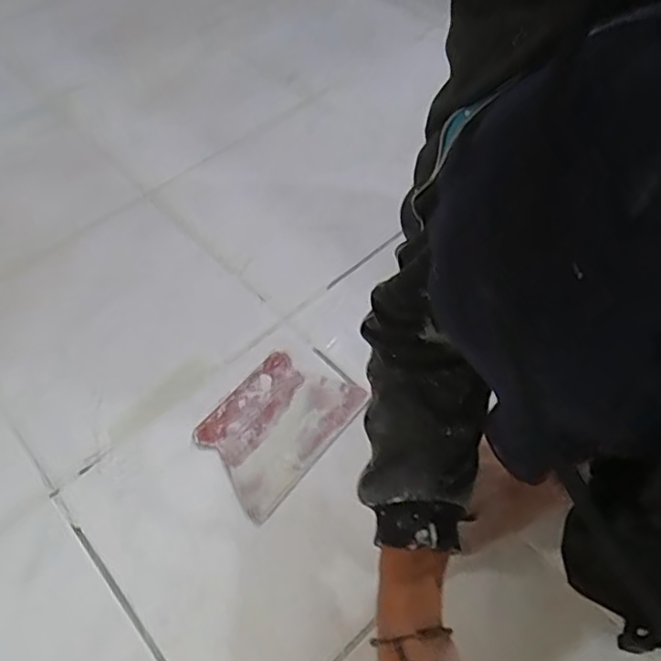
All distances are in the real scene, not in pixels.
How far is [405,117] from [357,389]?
1.414 feet

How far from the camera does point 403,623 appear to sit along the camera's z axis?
1.242 ft

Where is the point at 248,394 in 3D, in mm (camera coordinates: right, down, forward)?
(-89, 70, 642)

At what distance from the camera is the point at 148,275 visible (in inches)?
29.56

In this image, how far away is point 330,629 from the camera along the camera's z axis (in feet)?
1.679

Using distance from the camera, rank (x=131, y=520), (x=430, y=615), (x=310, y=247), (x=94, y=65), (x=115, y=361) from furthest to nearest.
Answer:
(x=94, y=65) → (x=310, y=247) → (x=115, y=361) → (x=131, y=520) → (x=430, y=615)

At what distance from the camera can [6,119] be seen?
918 millimetres

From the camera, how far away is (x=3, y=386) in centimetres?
66.8

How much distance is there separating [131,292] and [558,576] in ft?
1.856

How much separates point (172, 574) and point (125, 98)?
87.1cm

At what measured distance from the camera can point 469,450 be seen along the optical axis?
16.39 inches

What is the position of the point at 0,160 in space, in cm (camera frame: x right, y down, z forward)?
(-48.2, -24.8, 85.7)

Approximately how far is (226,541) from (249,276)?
12.50 inches

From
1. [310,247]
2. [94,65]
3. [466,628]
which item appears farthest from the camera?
[94,65]

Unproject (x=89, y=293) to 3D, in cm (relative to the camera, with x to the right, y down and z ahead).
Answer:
(-30.5, -4.7, 74.4)

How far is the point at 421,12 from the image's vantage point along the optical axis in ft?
3.553

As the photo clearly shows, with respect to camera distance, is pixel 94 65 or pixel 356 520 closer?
pixel 356 520

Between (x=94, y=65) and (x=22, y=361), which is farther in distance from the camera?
(x=94, y=65)

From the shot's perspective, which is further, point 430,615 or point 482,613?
point 482,613

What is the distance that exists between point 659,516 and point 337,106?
2.633 ft

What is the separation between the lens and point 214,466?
0.594 meters

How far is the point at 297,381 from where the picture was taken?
2.108 feet

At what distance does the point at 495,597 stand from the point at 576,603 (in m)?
0.069
